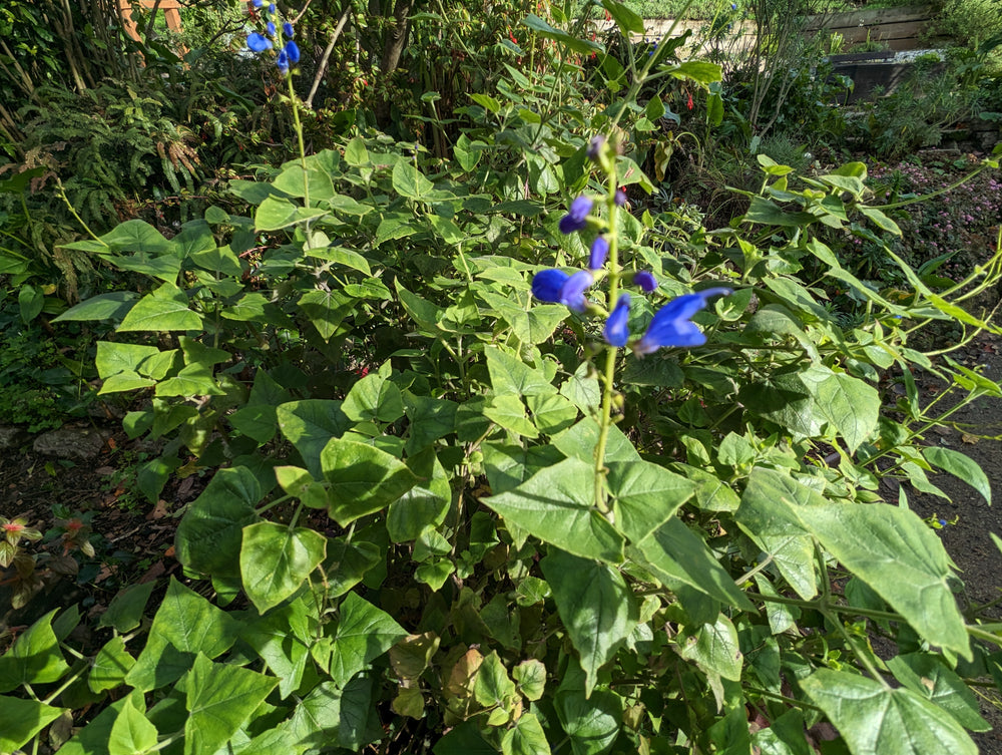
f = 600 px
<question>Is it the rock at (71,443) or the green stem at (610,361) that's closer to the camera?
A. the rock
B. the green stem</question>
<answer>B</answer>
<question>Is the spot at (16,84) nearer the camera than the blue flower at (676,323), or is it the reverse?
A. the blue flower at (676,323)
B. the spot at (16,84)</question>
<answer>A</answer>
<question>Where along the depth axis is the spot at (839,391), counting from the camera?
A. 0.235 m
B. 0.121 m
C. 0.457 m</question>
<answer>C</answer>
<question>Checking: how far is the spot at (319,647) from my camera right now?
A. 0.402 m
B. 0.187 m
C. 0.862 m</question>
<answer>A</answer>
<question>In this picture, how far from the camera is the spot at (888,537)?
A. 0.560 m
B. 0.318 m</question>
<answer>B</answer>
